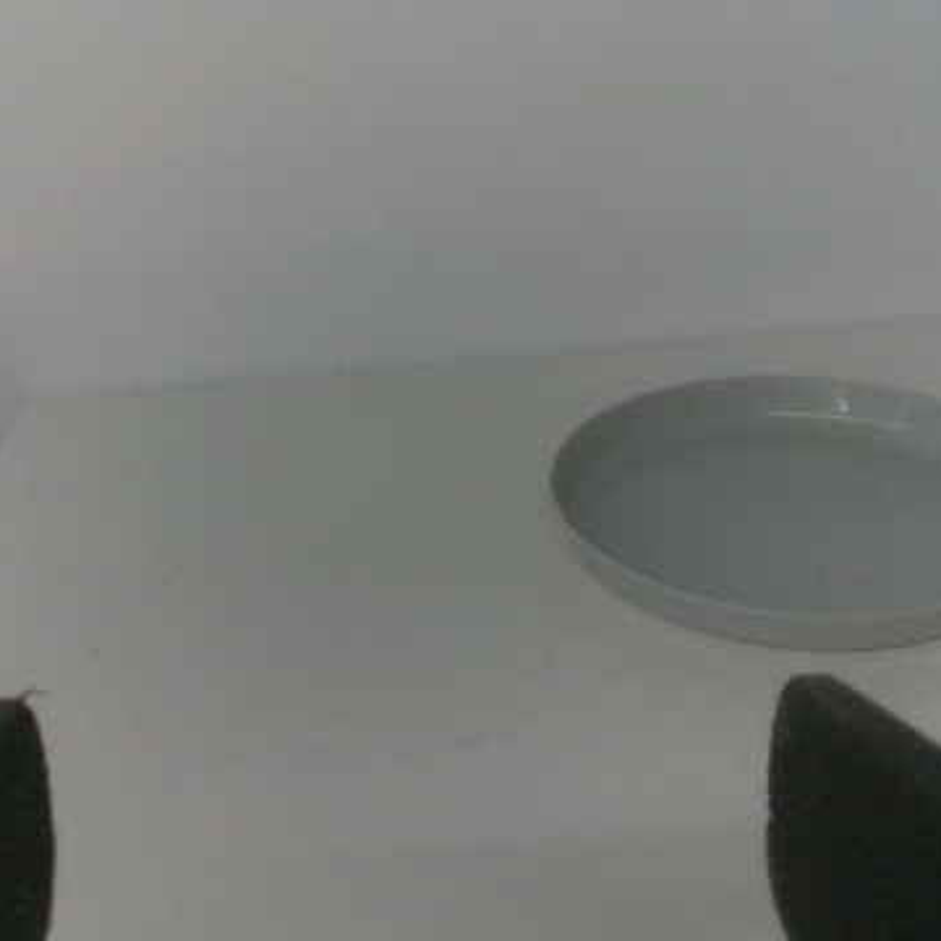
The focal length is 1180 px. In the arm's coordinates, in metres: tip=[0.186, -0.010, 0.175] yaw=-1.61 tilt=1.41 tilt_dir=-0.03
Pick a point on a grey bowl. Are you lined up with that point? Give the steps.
Grey bowl: at (811, 511)
Going straight down, the gripper lands: below the picture
Error right in the picture ≈ 0.169 m
Error up in the picture ≈ 0.322 m
Picture right, in the arm's axes = (cos(yaw), sin(yaw)) = (cos(-1.61), sin(-1.61)) = (-0.039, -0.999)
Picture up, in the arm's axes = (-sin(yaw), cos(yaw)) = (0.999, -0.039)
Move = error right × picture right + error up × picture up = 0.169 × (-0.039, -0.999) + 0.322 × (0.999, -0.039) = (0.315, -0.181) m
Goal = tip + move = (0.186, -0.010) + (0.315, -0.181) = (0.501, -0.191) m
Distance to move = √(0.315² + (-0.181)²) = 0.363 m
Lined up (within 0.02 m)? 0.363 ≥ 0.02, so no
